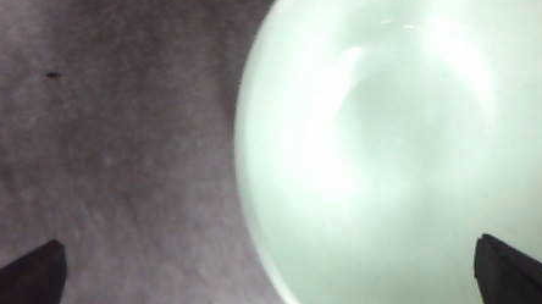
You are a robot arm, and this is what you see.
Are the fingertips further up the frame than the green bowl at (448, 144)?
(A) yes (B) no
B
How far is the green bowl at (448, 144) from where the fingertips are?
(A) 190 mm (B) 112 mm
B
